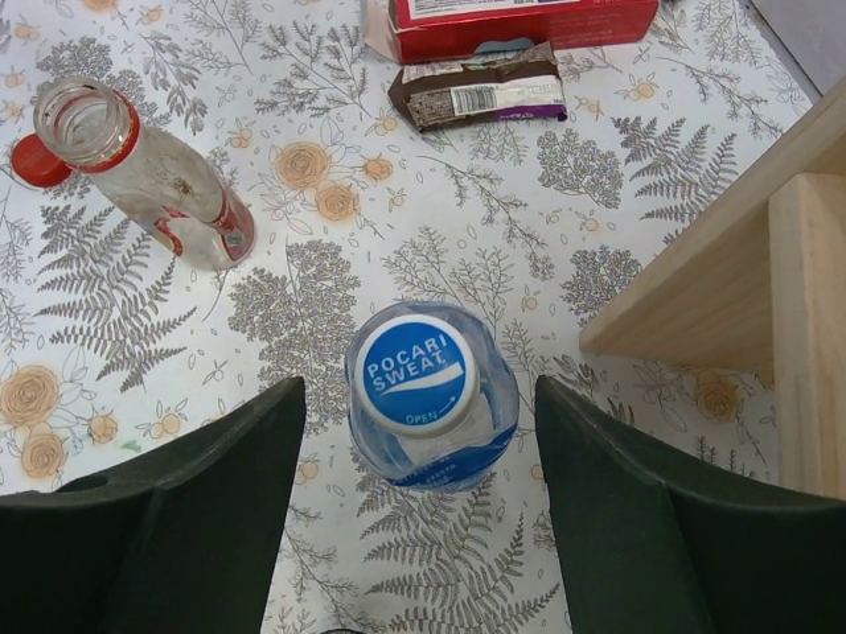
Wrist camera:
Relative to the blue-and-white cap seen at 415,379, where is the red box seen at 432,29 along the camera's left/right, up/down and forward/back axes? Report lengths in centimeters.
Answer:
Right: 0.8 centimetres, up: 22.0 centimetres, forward: 24.1 centimetres
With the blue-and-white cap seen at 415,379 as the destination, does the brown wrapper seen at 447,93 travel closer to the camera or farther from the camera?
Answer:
Closer
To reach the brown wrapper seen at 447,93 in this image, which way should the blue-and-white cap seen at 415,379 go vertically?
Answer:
Up
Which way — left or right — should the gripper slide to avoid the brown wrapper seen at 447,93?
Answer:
Left
